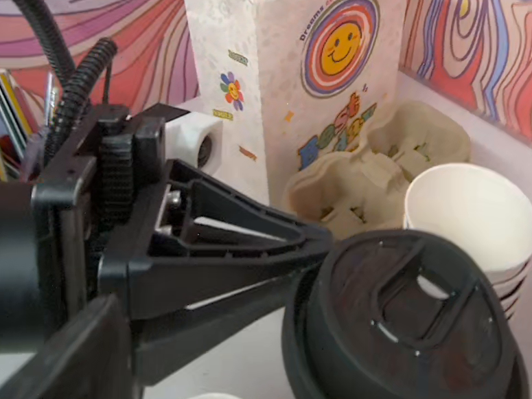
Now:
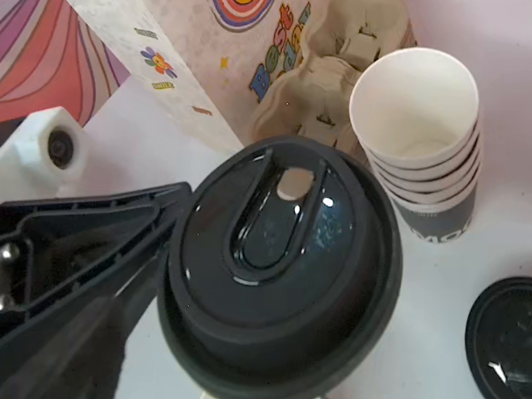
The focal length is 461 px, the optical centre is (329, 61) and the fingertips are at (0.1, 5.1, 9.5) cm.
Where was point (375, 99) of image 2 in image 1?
[430, 199]
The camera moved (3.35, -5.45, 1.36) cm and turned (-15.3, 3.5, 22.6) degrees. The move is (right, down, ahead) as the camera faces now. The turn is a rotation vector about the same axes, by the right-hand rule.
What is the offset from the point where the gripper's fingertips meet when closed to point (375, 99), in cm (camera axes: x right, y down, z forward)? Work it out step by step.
Same point in image 1: (430, 199)
Lens distortion: small, but non-square pixels can throw off triangulation
Depth ≈ 35.9 cm
Right of the camera ≈ 3.6 cm
Down from the camera ≈ 2.8 cm
Offset = (right, down, depth) - fingertips = (3.6, 2.8, 35.9) - (0.1, 5.1, 9.5) = (3.5, -2.3, 26.4) cm
Between the fingers? no
